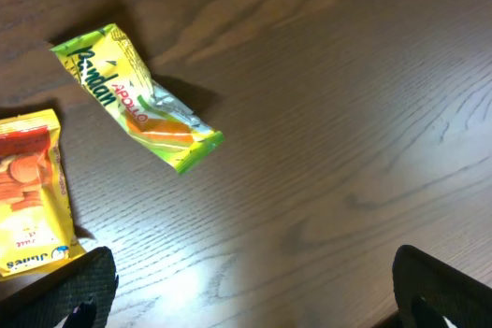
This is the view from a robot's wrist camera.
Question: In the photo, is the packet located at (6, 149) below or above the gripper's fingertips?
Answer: above

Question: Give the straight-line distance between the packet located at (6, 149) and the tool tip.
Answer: 7.7 inches

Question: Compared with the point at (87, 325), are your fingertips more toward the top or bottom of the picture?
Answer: top

